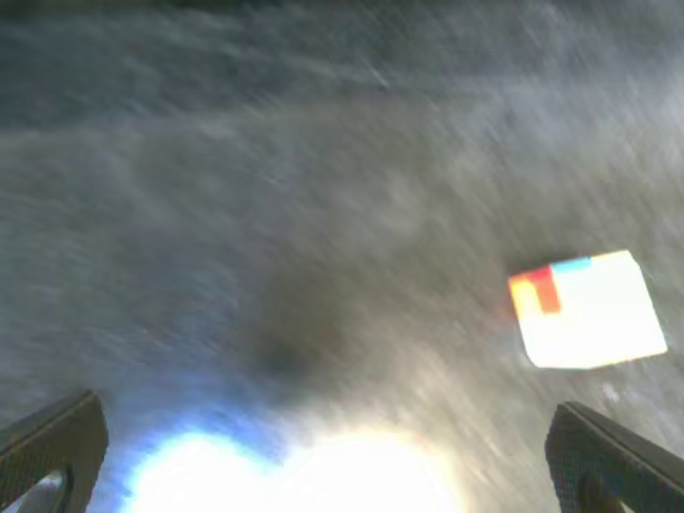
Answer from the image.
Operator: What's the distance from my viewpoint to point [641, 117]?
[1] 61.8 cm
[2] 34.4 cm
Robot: 2
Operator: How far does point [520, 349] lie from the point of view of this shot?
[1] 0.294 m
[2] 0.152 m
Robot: 1
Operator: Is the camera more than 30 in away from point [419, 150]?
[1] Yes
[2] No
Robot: 2
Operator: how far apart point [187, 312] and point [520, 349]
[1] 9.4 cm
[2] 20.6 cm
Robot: 2
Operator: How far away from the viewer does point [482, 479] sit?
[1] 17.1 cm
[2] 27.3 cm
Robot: 2
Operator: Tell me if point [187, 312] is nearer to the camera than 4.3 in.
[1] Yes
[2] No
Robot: 2
